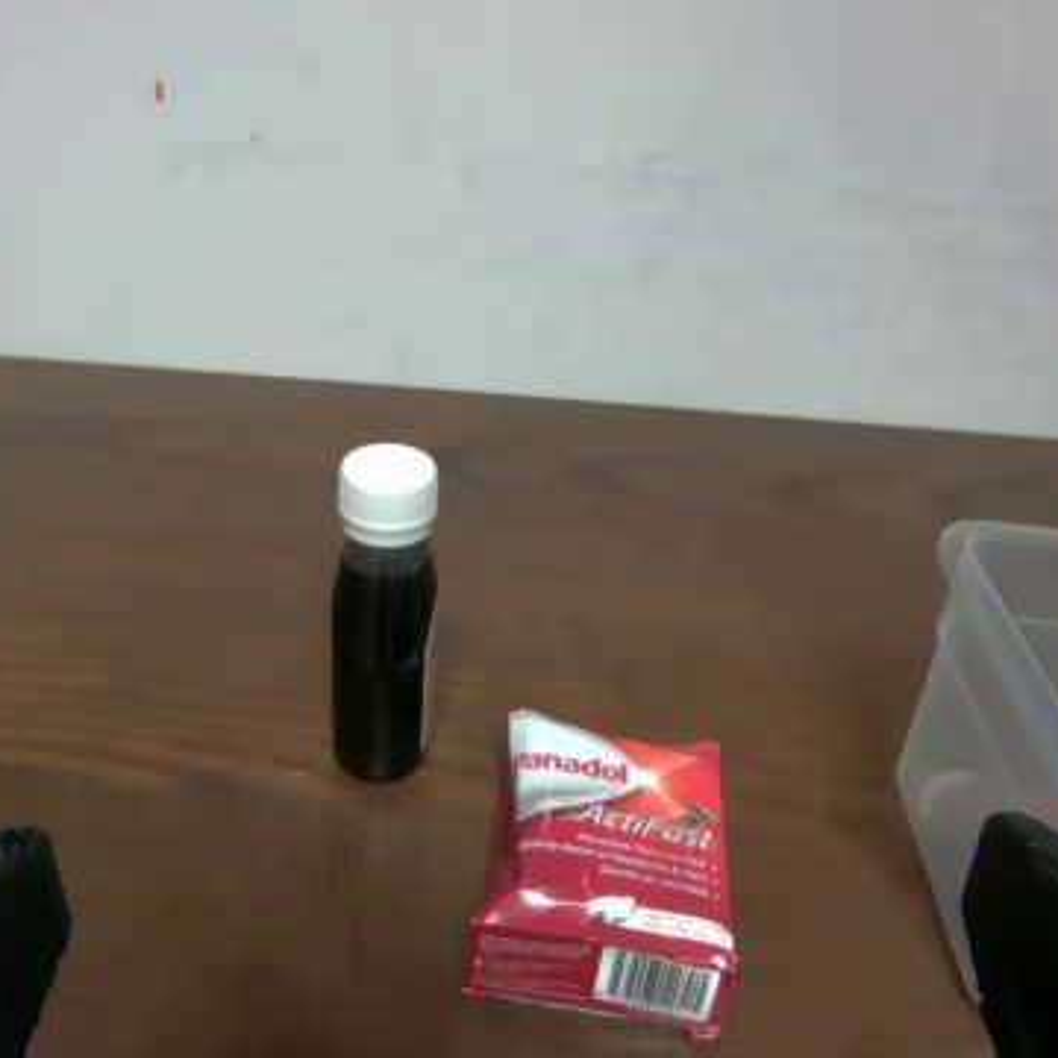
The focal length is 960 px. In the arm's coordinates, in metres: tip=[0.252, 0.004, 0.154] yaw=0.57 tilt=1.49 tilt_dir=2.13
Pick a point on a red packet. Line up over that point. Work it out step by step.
Red packet: at (603, 886)
Where the gripper would land: below the picture
Offset right in the picture ~ 0.044 m
Offset up in the picture ~ 0.105 m
Picture right, in the arm's axes = (cos(yaw), sin(yaw)) = (cos(0.57), sin(0.57)) = (0.842, 0.540)
Picture up, in the arm's axes = (-sin(yaw), cos(yaw)) = (-0.540, 0.842)
Move = offset right * picture right + offset up * picture up = 0.044 * (0.842, 0.540) + 0.105 * (-0.540, 0.842) = (-0.020, 0.112) m
Target = tip + move = (0.252, 0.004) + (-0.020, 0.112) = (0.232, 0.116) m
Distance to move = sqrt((-0.020)**2 + 0.112**2) = 0.114 m
Lined up before moving (within 0.02 m)? 0.114 >= 0.02, so no
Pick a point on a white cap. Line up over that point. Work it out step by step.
White cap: at (389, 492)
Where the gripper would land: below the picture
Offset right in the picture ~ -0.023 m
Offset up in the picture ~ 0.177 m
Picture right, in the arm's axes = (cos(yaw), sin(yaw)) = (cos(0.57), sin(0.57)) = (0.842, 0.540)
Picture up, in the arm's axes = (-sin(yaw), cos(yaw)) = (-0.540, 0.842)
Move = offset right * picture right + offset up * picture up = -0.023 * (0.842, 0.540) + 0.177 * (-0.540, 0.842) = (-0.115, 0.137) m
Target = tip + move = (0.252, 0.004) + (-0.115, 0.137) = (0.137, 0.141) m
Distance to move = sqrt((-0.115)**2 + 0.137**2) = 0.179 m
Lined up before moving (within 0.02 m)? 0.179 >= 0.02, so no
